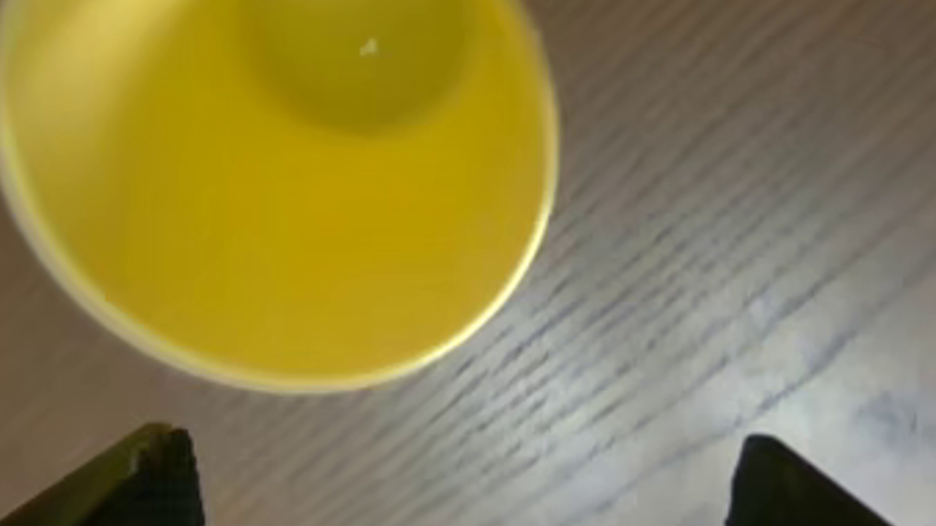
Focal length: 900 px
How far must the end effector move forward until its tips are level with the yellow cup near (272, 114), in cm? 10.8 centimetres.
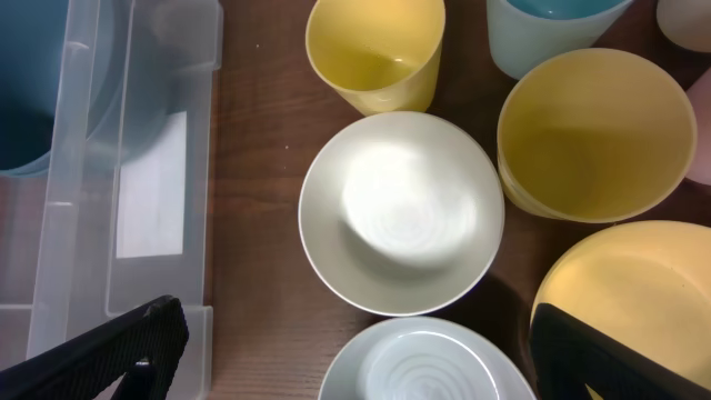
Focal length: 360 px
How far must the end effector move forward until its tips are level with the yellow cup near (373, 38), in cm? 19.5 centimetres.
